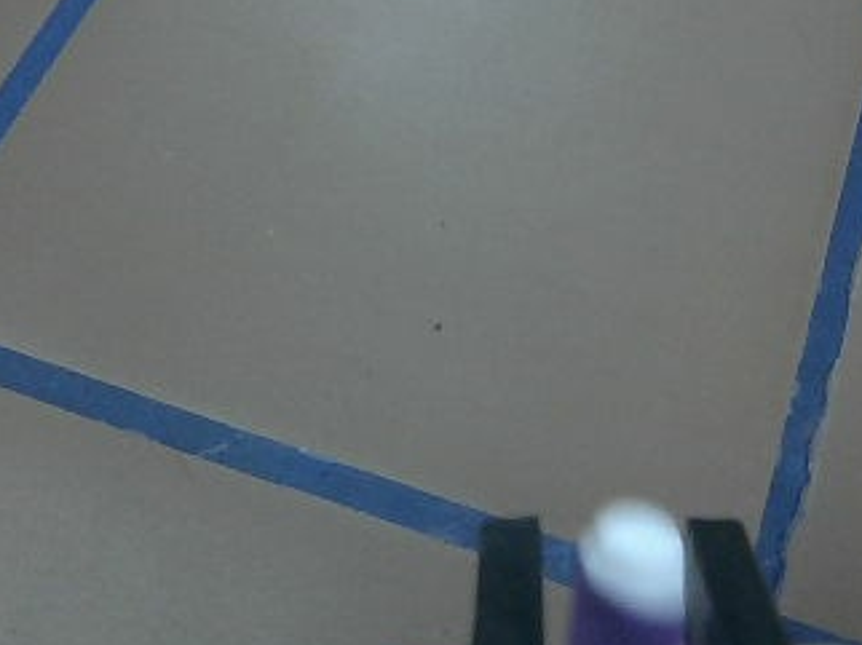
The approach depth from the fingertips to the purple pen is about 0.6 centimetres.
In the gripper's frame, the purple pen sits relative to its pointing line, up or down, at 0.5 centimetres down.
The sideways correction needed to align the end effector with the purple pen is 0.3 centimetres right.
